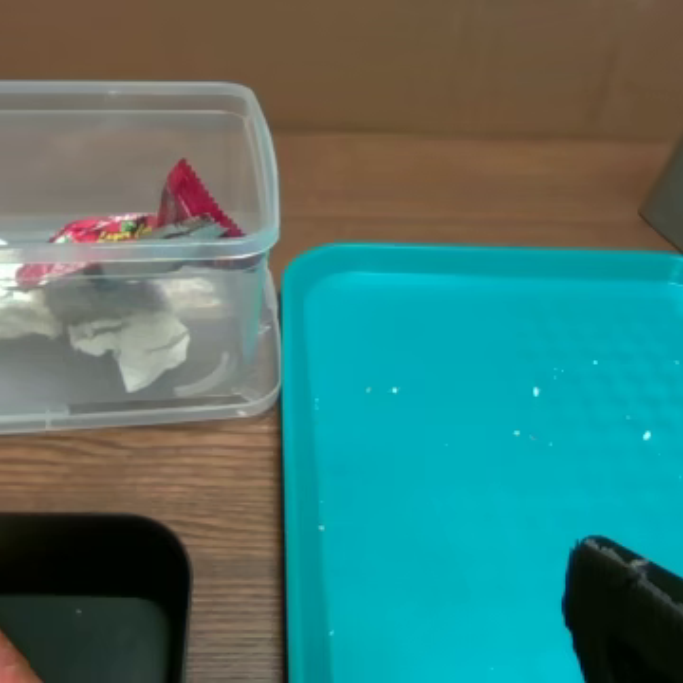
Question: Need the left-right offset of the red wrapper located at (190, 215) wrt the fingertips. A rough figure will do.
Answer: left: 32 mm

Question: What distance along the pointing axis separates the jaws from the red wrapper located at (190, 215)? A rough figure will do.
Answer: around 168 mm

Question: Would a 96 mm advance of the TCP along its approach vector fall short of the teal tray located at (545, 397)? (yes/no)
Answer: yes

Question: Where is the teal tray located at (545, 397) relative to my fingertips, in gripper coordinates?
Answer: right: 144 mm; down: 98 mm; forward: 210 mm

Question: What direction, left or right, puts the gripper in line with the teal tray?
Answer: right

